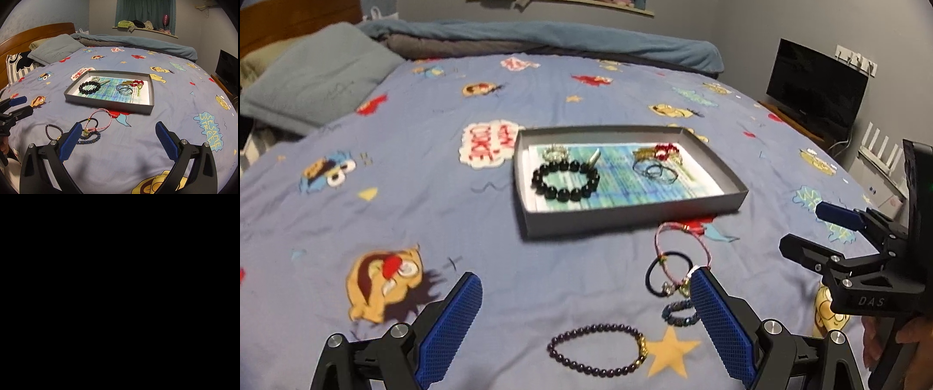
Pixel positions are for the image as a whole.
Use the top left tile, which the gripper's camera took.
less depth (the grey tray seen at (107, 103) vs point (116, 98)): The grey tray seen at (107, 103).
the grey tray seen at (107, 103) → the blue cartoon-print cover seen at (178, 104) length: 24.3 cm.
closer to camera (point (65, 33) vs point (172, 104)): Point (172, 104).
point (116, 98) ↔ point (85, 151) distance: 18.9 cm.
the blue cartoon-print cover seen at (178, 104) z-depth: 27.0 cm.
